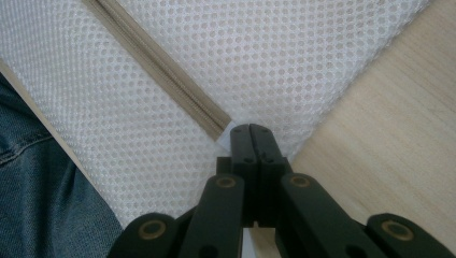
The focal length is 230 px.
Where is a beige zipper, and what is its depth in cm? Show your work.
Location: (157, 62)
Edge pixels: (147, 72), (166, 54)
Span in the image = sqrt((166 - 147)**2 + (72 - 54)**2) = 26 px
True span ~ 1.4 cm
Depth = focal length * true span / span in the image = 230 * 1.4 / 26 = 12.4 cm
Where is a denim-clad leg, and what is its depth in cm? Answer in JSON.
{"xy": [59, 223], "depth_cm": 17.1}
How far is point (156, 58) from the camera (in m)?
0.12
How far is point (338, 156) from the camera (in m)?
0.10
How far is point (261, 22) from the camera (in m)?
0.11
